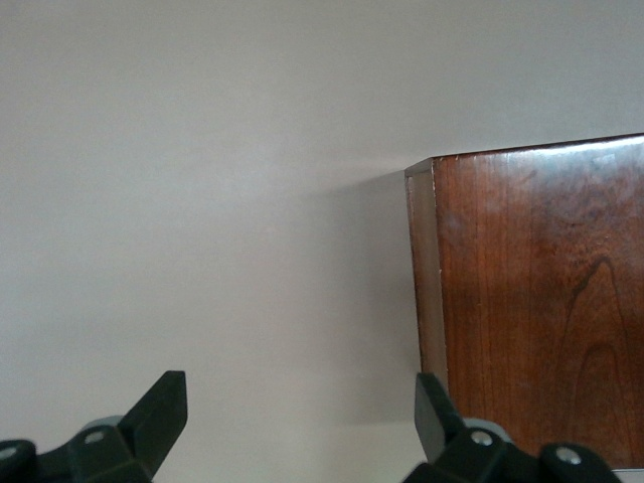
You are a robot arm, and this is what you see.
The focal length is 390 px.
wrist cam: the wooden box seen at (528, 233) above or below the jaws' center line, how far
I need it in metres. Roughly is fine. 0.05 metres up
Along the line the hand is pointing, how far ahead of the fingertips does the wooden box lie (metres)? Roughly is fine. roughly 0.22 metres
How far do the fingertips need to slide left or right to match up with the wooden box (metres)? Roughly is fine. 0.21 metres right
